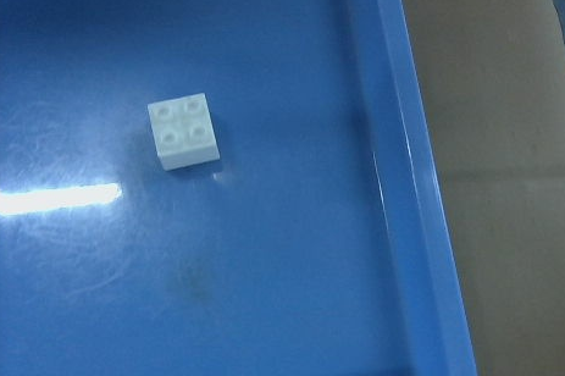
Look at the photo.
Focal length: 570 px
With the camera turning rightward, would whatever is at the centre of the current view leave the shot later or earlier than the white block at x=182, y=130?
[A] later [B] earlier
[A] later
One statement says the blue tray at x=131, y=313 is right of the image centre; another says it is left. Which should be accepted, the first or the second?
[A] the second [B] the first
[A] the second
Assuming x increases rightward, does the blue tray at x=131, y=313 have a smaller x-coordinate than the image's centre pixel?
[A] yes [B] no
[A] yes
